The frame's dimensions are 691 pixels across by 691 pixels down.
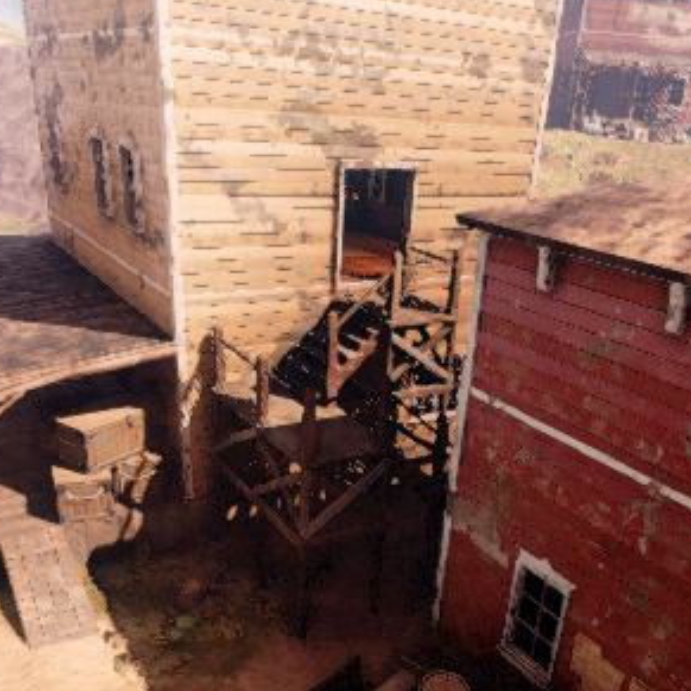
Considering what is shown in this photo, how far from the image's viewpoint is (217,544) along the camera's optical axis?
1513cm

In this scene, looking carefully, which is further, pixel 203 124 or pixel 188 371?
pixel 188 371

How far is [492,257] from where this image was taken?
951cm

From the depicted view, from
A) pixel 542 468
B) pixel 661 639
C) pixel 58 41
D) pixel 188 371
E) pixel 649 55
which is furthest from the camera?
pixel 649 55

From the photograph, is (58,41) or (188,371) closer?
(188,371)

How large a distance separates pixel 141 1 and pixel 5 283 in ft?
25.7

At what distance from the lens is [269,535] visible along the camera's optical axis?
618 inches

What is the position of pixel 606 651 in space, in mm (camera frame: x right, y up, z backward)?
(3046, -3551, -8189)

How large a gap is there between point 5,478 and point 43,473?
2.35ft

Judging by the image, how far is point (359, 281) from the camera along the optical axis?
53.6 feet

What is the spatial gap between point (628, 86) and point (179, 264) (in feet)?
127

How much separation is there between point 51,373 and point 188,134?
177 inches

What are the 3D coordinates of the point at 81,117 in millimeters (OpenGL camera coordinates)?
(-5492, 4547, -17620)

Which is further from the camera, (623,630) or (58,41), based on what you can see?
(58,41)

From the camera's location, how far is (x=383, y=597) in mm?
13678

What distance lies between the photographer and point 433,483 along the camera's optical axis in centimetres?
1306

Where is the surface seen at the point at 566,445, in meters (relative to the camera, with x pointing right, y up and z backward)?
(2.55, -1.17, -8.60)

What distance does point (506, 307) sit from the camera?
9356mm

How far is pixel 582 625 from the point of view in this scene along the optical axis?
8514 mm

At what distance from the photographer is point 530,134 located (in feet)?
55.5

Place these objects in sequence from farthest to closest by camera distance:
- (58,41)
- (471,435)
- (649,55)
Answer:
(649,55) > (58,41) > (471,435)

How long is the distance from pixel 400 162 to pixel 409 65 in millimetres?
1617

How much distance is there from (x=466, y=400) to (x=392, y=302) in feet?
13.4
